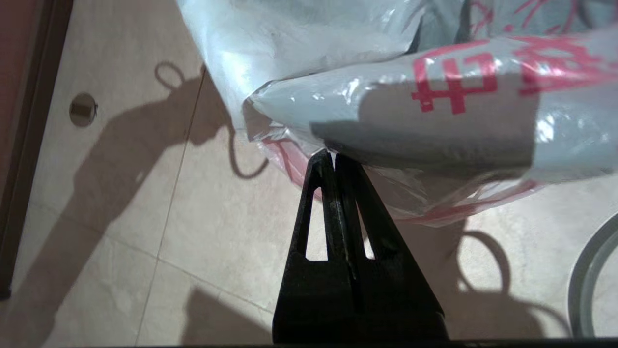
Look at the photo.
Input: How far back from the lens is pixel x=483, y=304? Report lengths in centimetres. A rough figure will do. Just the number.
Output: 34
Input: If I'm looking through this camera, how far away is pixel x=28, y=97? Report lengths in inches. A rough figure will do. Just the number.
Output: 22
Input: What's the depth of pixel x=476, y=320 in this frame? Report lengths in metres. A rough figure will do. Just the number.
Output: 0.34
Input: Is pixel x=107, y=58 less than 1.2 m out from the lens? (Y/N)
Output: Y
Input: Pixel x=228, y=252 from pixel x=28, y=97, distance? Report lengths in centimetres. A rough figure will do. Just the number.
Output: 47
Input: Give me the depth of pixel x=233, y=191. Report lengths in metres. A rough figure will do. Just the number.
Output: 0.44
